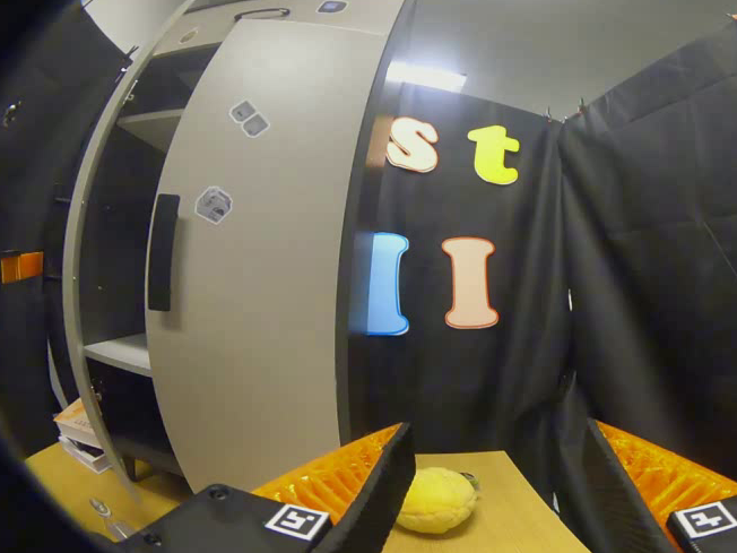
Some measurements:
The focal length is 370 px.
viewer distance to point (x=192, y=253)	46.1cm.
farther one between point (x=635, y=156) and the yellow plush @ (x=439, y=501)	Point (x=635, y=156).
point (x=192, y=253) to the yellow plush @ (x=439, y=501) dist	59.8cm.
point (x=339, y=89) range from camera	47.3cm.
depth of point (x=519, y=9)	136.1cm.
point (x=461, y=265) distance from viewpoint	107.8cm.
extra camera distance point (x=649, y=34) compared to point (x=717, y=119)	66.9cm.
